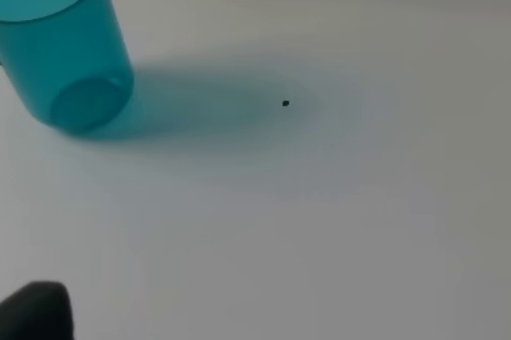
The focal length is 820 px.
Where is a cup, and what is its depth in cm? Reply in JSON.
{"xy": [39, 2], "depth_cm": 47.1}
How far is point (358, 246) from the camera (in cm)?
42.8
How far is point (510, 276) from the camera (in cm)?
41.7
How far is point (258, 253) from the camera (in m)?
0.425
